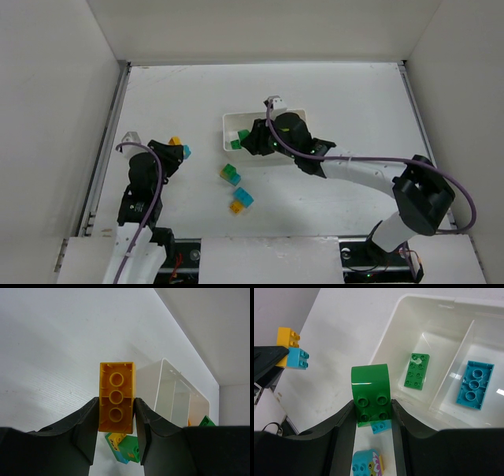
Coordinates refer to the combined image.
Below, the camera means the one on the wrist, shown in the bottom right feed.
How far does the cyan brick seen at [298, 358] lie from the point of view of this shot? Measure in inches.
The depth is 9.7 inches.
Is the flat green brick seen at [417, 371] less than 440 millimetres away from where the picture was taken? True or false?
True.
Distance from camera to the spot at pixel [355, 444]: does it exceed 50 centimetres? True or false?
False.
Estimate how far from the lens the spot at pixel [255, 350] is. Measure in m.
The depth is 0.227 metres.
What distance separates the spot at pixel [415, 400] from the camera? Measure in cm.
27.5 centimetres or so.
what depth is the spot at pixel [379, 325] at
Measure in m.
0.346 metres, roughly.
